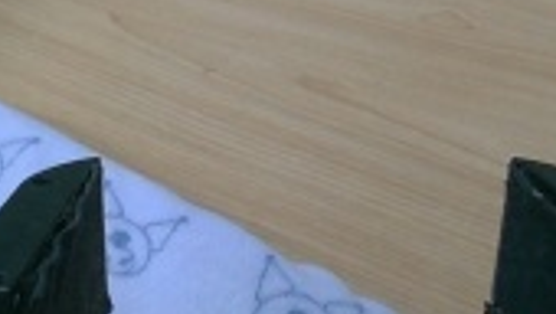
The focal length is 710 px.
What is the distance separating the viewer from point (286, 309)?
6.77 inches

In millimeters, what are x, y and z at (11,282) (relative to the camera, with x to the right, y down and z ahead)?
(-26, 12, 68)

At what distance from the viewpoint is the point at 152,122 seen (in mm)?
258

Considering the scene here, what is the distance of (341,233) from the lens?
0.222 meters

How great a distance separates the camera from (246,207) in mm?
230

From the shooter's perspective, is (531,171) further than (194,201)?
No

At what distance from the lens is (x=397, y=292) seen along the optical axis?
20.8cm

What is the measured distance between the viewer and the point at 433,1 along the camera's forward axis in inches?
11.80

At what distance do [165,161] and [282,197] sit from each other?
44mm

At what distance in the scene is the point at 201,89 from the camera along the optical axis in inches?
10.58

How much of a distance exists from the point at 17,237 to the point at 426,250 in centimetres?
15.9

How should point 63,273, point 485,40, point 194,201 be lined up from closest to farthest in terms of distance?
point 63,273, point 194,201, point 485,40

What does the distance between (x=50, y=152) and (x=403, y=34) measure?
151 mm

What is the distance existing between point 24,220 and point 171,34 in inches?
8.61

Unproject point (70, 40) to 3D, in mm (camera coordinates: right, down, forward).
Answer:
(-86, -48, 291)

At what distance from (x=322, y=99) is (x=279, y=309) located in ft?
0.357

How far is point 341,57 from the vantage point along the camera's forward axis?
0.278 meters

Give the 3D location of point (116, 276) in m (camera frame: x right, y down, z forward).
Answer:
(-0.041, 0.030, 0.179)

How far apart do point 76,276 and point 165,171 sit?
0.157m

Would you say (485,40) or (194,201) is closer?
(194,201)

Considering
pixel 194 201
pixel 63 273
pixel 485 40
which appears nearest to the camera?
pixel 63 273

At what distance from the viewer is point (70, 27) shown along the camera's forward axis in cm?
29.8
